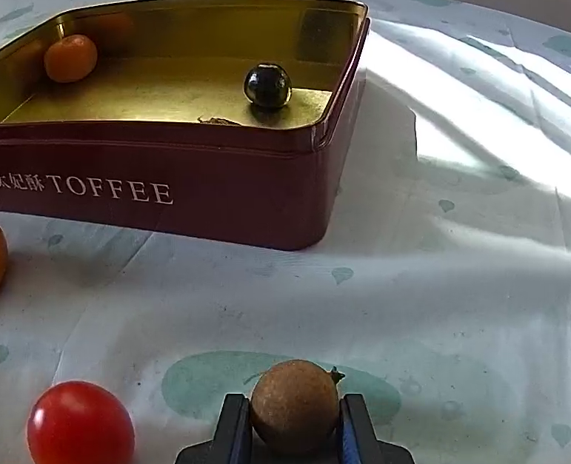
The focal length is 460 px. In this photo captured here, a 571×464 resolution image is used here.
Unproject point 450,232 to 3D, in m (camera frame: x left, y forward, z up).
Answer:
(-0.068, 0.180, 0.001)

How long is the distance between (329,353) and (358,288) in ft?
0.095

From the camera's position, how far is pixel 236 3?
281 millimetres

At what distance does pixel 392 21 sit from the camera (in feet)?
1.283

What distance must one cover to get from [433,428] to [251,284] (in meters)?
0.079

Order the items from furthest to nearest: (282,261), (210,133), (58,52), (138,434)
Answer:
1. (58,52)
2. (282,261)
3. (210,133)
4. (138,434)

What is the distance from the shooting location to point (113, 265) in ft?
0.560

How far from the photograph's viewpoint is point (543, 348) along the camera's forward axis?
138mm

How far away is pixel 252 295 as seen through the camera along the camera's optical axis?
0.158 metres

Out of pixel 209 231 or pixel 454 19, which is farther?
pixel 454 19

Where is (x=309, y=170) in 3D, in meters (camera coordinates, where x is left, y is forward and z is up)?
(-0.008, 0.153, 0.021)

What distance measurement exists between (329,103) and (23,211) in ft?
0.496

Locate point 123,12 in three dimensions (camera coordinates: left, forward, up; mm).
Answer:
(120, 300, 168)

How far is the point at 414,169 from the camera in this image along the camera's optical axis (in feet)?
0.698

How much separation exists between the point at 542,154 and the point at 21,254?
27.1 cm

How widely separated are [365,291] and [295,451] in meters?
0.068

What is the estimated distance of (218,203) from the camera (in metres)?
0.165

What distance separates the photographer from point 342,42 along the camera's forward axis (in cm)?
28.4

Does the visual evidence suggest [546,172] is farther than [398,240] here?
Yes

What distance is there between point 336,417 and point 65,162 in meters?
0.141

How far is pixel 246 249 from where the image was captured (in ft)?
0.574

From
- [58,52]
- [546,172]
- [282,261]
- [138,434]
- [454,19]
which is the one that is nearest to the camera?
[138,434]

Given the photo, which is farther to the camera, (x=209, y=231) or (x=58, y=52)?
(x=58, y=52)
